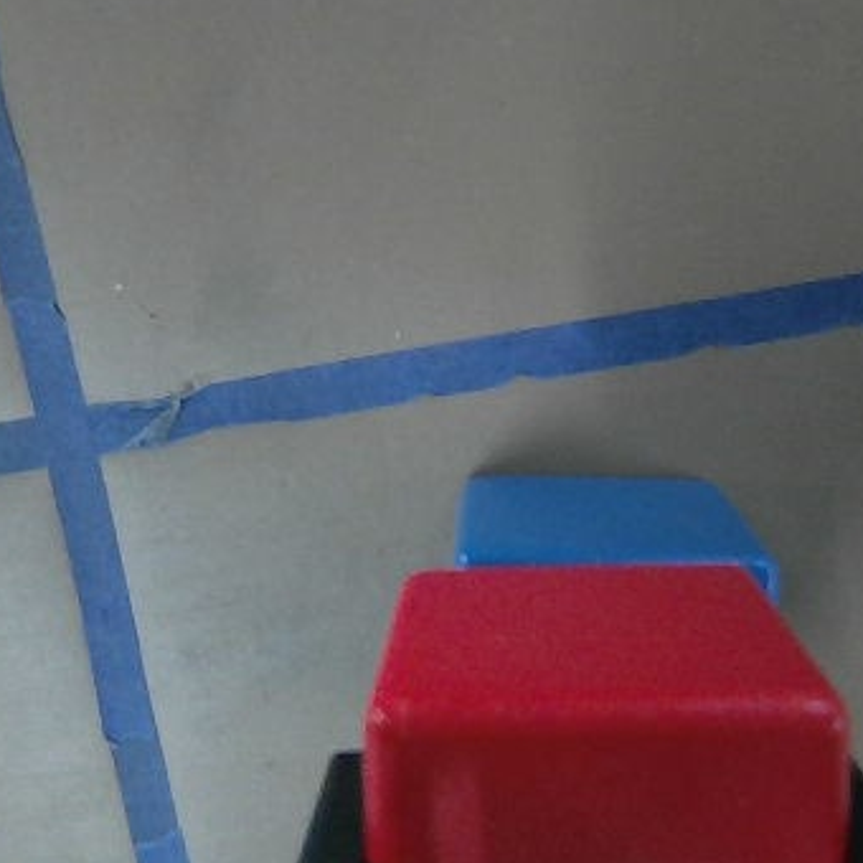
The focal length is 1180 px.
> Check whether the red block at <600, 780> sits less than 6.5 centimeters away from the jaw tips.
Yes
